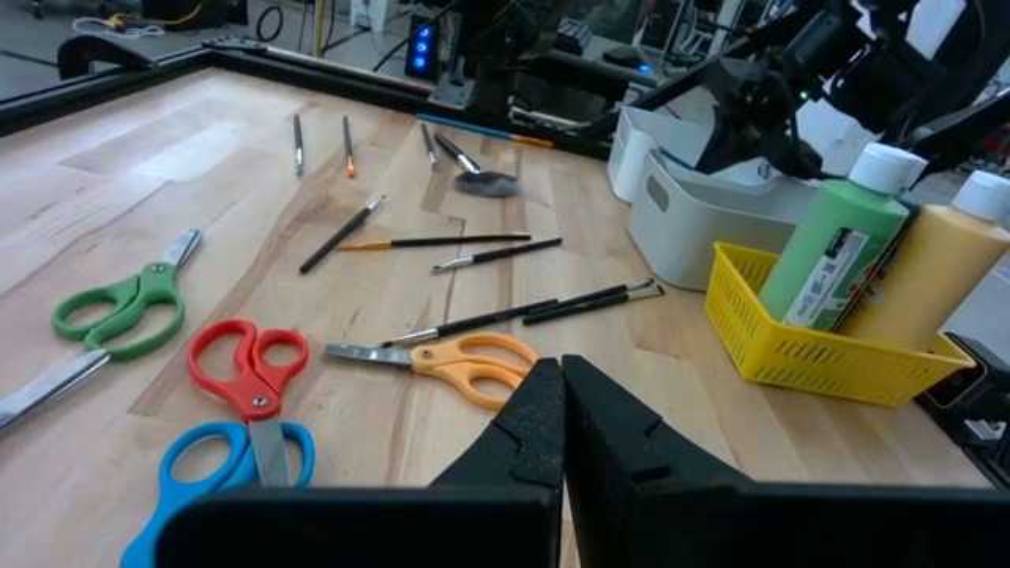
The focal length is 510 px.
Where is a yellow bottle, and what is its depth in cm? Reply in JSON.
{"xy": [952, 246], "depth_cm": 29.9}
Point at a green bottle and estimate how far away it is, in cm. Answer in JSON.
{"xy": [854, 220], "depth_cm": 29.9}
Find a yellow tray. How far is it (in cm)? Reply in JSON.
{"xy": [786, 355], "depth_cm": 33.2}
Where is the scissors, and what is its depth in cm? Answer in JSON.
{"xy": [439, 360], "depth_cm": 29.2}
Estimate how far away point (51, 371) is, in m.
0.228
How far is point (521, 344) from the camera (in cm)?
32.3
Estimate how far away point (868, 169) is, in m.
0.298
